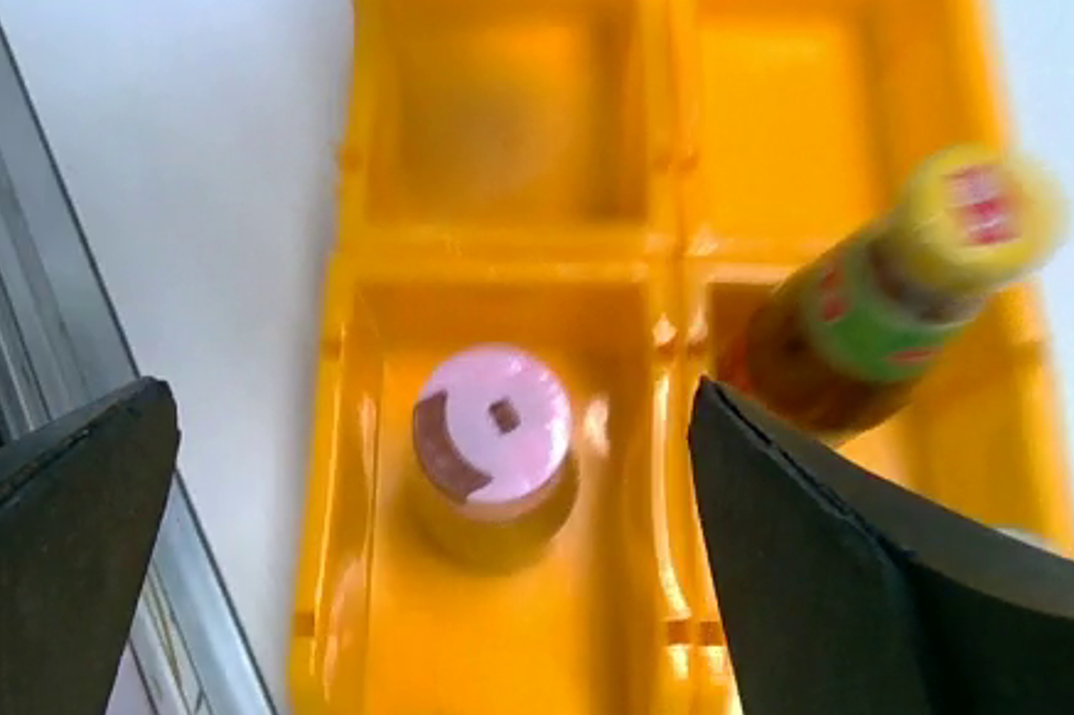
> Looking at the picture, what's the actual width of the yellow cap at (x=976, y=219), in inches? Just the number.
1.4
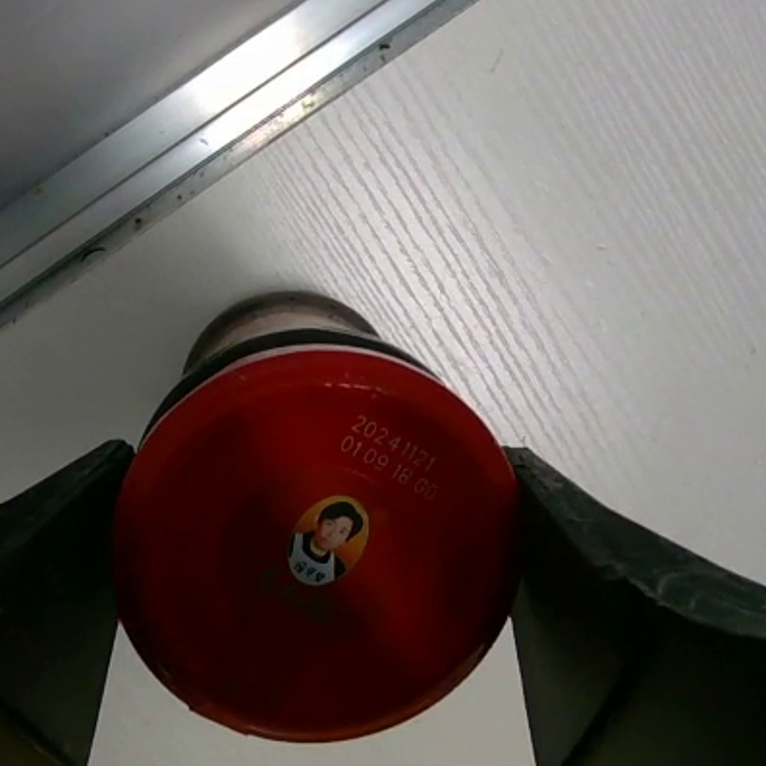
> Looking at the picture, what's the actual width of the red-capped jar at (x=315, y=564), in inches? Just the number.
2.6
